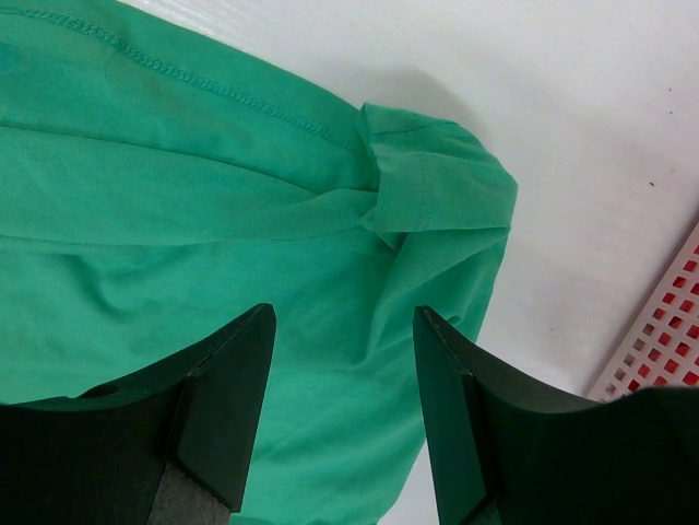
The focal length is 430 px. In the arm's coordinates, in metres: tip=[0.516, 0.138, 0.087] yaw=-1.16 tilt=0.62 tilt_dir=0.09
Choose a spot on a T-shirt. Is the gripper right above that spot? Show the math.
T-shirt: at (188, 185)
Going straight down, the gripper lands at: (318, 261)
Error right in the picture: about -0.055 m
Error up in the picture: about 0.041 m
Picture right, in the arm's axes = (cos(yaw), sin(yaw)) = (cos(-1.16), sin(-1.16)) = (0.399, -0.917)
Picture up, in the arm's axes = (-sin(yaw), cos(yaw)) = (0.917, 0.399)
Move = error right * picture right + error up * picture up = -0.055 * (0.399, -0.917) + 0.041 * (0.917, 0.399) = (0.016, 0.067) m
Goal = tip + move = (0.516, 0.138) + (0.016, 0.067) = (0.532, 0.205) m
Length of the move = sqrt(0.016^2 + 0.067^2) = 0.069 m
Lined up (within 0.02 m)? 0.069 >= 0.02, so no
